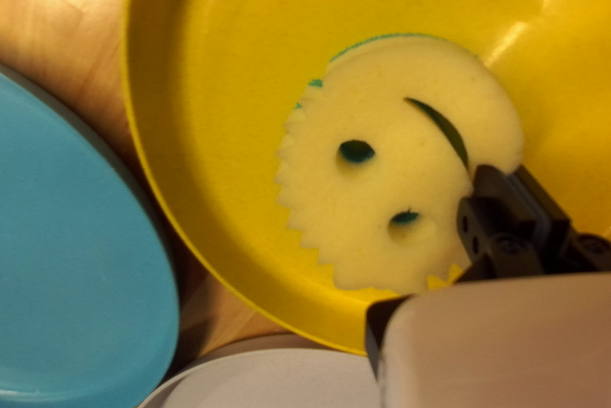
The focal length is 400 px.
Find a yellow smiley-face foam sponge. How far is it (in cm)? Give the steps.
Location: (372, 177)
Edge pixels: (333, 278), (453, 43)
Span in pixels = √((453 − 333)² + (278 − 43)²) = 264 px
Real span ≈ 10.3 cm
Distance from the camera = focal length × real span / span in pixels = 400 × 10.3 / 264 = 15.6 cm
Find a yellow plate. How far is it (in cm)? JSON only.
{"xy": [593, 61], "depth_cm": 16.7}
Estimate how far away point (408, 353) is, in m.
0.07
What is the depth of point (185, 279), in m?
0.23
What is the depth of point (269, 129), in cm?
18.4
